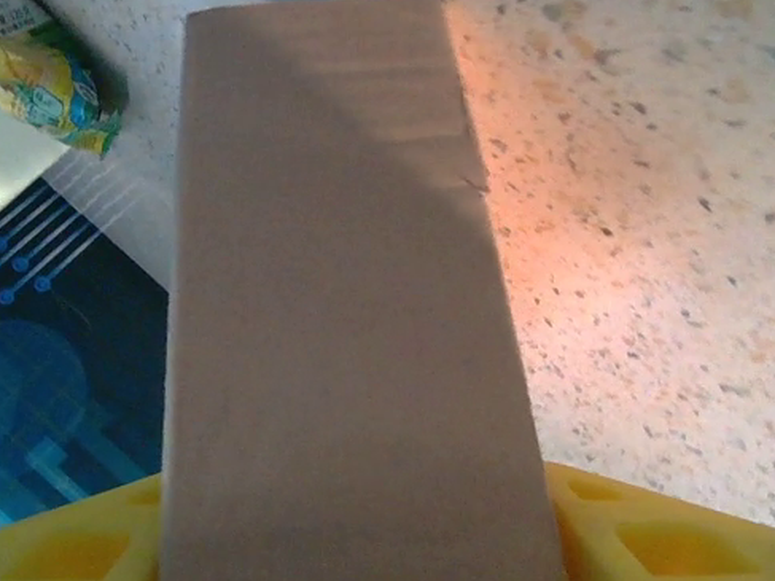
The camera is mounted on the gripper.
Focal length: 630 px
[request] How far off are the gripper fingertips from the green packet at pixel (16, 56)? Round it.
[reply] My estimate: 8 in.
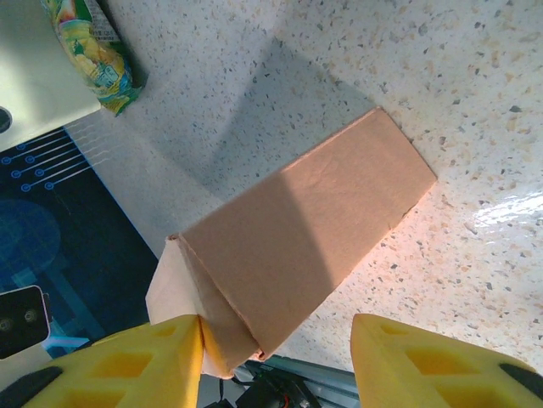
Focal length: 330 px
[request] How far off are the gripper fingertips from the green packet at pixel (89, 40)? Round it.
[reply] My estimate: 11 in.
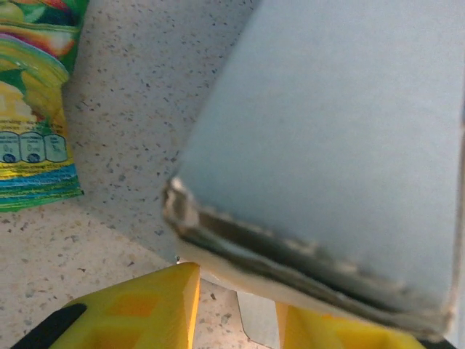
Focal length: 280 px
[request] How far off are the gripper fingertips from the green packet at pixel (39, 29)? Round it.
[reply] My estimate: 5 in.
